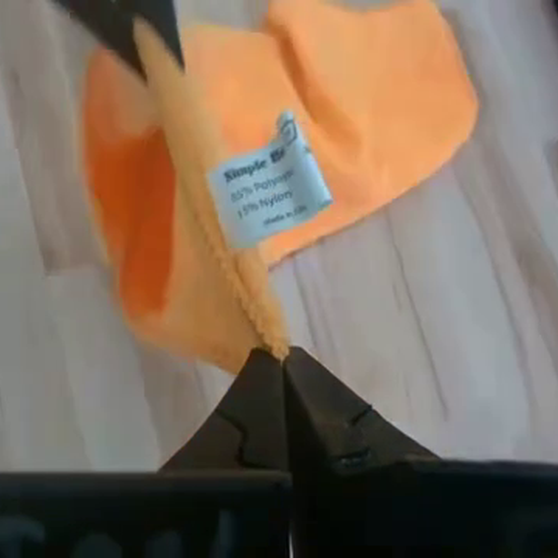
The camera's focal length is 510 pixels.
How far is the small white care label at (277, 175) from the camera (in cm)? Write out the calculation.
True size ~ 2.5 cm
Edges: (217, 206), (314, 157)
Size in pixels = sqrt((314 - 217)**2 + (206 - 157)**2) = 109 px
Distance from the camera = focal length * true size / size in pixels = 510 * 2.5 / 109 = 11.7 cm
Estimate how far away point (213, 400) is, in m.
0.318
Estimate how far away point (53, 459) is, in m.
0.308
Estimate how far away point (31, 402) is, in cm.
31.2
